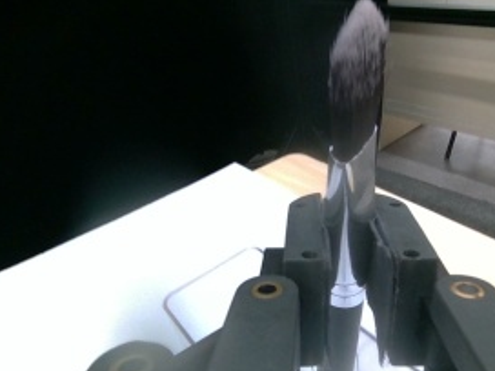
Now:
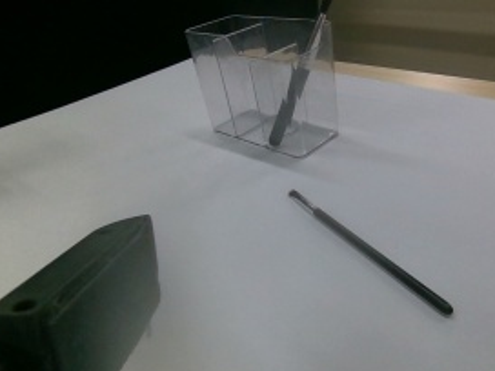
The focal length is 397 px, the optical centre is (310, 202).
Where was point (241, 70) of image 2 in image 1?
out of view
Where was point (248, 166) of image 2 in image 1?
out of view
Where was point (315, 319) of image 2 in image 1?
out of view
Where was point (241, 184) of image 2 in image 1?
out of view
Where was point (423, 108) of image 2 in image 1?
out of view
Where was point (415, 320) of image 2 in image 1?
out of view
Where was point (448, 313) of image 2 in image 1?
out of view
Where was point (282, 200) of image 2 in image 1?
out of view
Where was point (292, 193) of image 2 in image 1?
out of view
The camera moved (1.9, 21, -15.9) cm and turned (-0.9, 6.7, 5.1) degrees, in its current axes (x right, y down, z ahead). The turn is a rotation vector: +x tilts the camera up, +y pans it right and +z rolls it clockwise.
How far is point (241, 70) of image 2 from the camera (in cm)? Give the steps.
Match in image 1: out of view, so can't triangulate
Depth by eye ≈ 32.7 cm
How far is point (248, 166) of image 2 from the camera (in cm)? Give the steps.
Match in image 1: out of view, so can't triangulate
Depth by eye ≈ 34.4 cm
